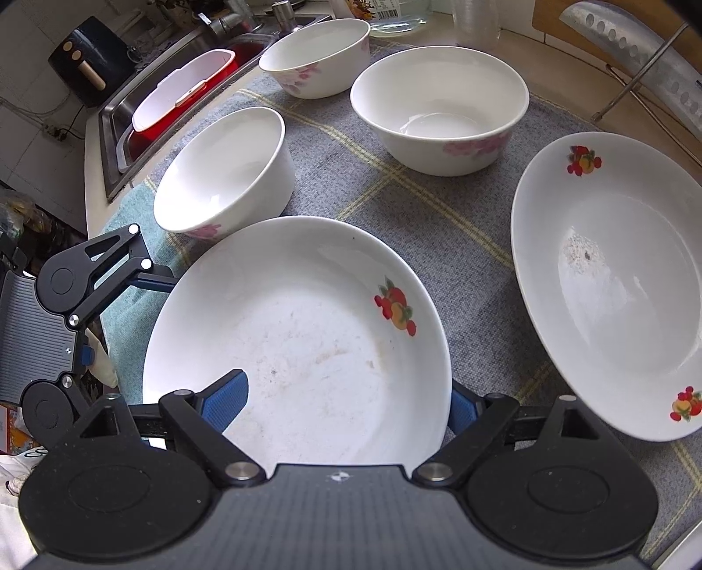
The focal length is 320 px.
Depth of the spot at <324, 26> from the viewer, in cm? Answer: 25.0
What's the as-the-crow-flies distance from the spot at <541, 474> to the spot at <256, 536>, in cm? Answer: 5.2
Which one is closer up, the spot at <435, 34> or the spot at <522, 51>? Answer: spot at <522, 51>
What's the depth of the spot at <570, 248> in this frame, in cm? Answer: 15.1
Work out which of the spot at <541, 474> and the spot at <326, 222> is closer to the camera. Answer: spot at <541, 474>
